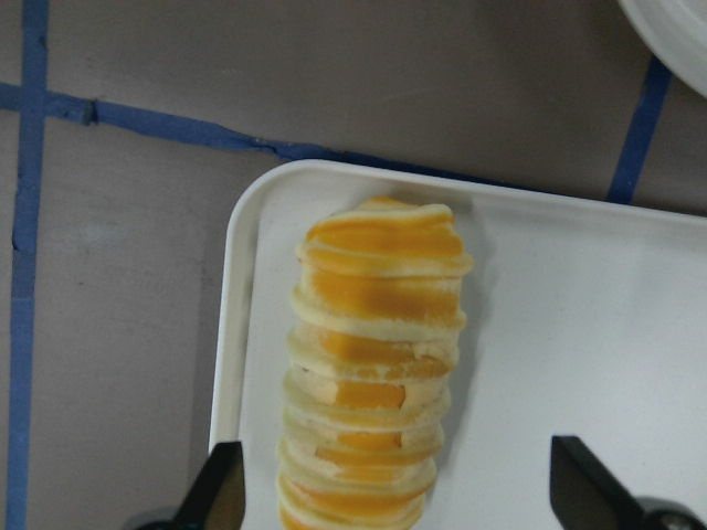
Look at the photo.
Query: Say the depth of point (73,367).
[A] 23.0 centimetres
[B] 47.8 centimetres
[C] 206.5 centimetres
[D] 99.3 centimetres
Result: [A] 23.0 centimetres
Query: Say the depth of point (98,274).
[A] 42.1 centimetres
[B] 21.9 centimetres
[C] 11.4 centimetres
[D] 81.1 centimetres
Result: [B] 21.9 centimetres
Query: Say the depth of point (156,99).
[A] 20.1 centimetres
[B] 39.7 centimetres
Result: [A] 20.1 centimetres
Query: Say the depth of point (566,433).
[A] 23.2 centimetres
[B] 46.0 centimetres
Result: [A] 23.2 centimetres
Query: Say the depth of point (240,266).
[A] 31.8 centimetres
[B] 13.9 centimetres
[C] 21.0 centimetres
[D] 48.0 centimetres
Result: [C] 21.0 centimetres
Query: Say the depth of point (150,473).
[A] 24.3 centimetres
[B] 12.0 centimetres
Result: [A] 24.3 centimetres
